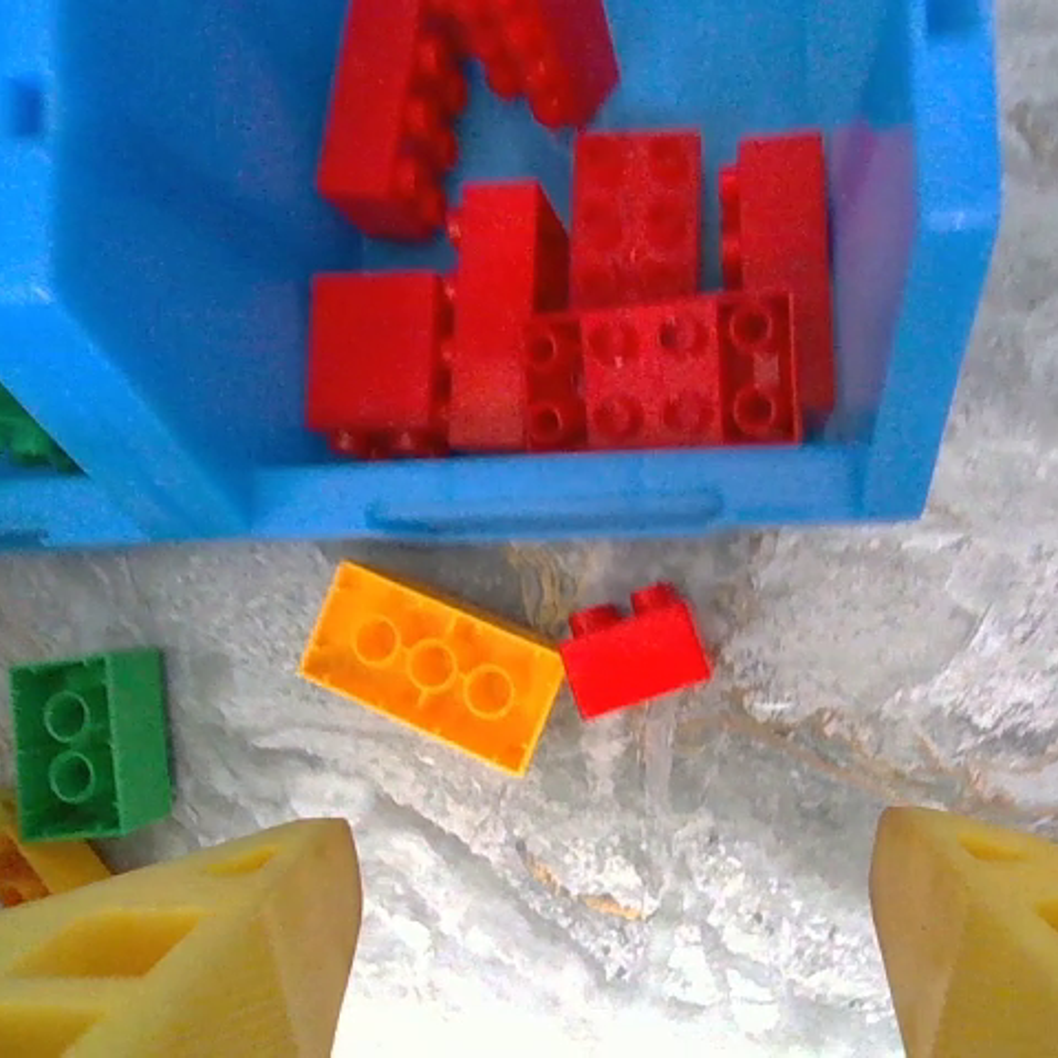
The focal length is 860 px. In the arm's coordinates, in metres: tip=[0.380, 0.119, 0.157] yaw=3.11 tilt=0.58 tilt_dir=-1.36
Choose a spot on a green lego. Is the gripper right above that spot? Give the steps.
Green lego: at (91, 717)
Spot straight below the gripper: (693, 727)
Error right in the image ≈ -0.158 m
Error up in the image ≈ 0.004 m
Image right, in the arm's axes = (cos(yaw), sin(yaw)) = (cos(3.11), sin(3.11)) = (-1.000, 0.032)
Image up, in the arm's axes = (-sin(yaw), cos(yaw)) = (-0.032, -1.000)
Move = error right × image right + error up × image up = -0.158 × (-1.000, 0.032) + 0.004 × (-0.032, -1.000) = (0.158, -0.009) m
Goal = tip + move = (0.380, 0.119) + (0.158, -0.009) = (0.538, 0.110) m
Distance to move = √(0.158² + (-0.009)²) = 0.158 m
Lined up (within 0.02 m)? 0.158 ≥ 0.02, so no
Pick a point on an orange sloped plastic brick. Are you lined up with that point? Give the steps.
Orange sloped plastic brick: at (455, 673)
Spot straight below the gripper: (693, 727)
Error right in the image ≈ -0.057 m
Error up in the image ≈ 0.015 m
Image right, in the arm's axes = (cos(yaw), sin(yaw)) = (cos(3.11), sin(3.11)) = (-1.000, 0.032)
Image up, in the arm's axes = (-sin(yaw), cos(yaw)) = (-0.032, -1.000)
Move = error right × image right + error up × image up = -0.057 × (-1.000, 0.032) + 0.015 × (-0.032, -1.000) = (0.057, -0.017) m
Goal = tip + move = (0.380, 0.119) + (0.057, -0.017) = (0.437, 0.102) m
Distance to move = √(0.057² + (-0.017)²) = 0.059 m
Lined up (within 0.02 m)? 0.059 ≥ 0.02, so no
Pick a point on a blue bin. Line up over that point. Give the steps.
Blue bin: at (131, 236)
Spot straight below the gripper: (693, 727)
Error right in the image ≈ -0.090 m
Error up in the image ≈ 0.095 m
Image right, in the arm's axes = (cos(yaw), sin(yaw)) = (cos(3.11), sin(3.11)) = (-1.000, 0.032)
Image up, in the arm's axes = (-sin(yaw), cos(yaw)) = (-0.032, -1.000)
Move = error right × image right + error up × image up = -0.090 × (-1.000, 0.032) + 0.095 × (-0.032, -1.000) = (0.087, -0.098) m
Goal = tip + move = (0.380, 0.119) + (0.087, -0.098) = (0.467, 0.021) m
Distance to move = √(0.087² + (-0.098)²) = 0.131 m
Lined up before moving (within 0.02 m)? 0.131 ≥ 0.02, so no
